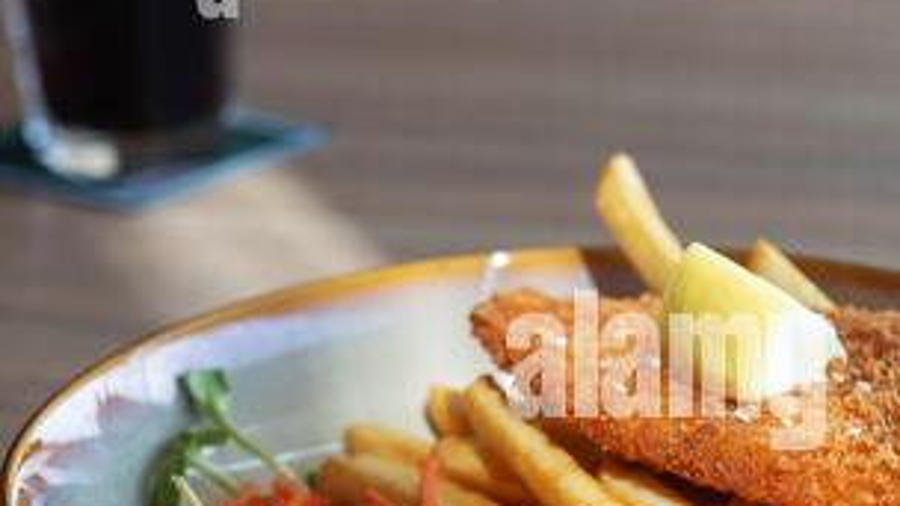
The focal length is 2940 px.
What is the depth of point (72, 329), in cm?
86.1
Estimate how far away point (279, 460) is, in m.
0.738
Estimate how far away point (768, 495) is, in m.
0.634
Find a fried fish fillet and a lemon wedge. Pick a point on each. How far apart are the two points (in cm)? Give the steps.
Fried fish fillet: at (868, 439), depth ≈ 63.7 cm
Lemon wedge: at (741, 329), depth ≈ 65.9 cm
Difference in the image plane ≈ 3.6 cm
Depth difference = 65.9 − 63.7 = 2.2 cm
Distance = √(difference in the image plane² + depth difference²) = √(3.6² + 2.2²) = 4.2 cm
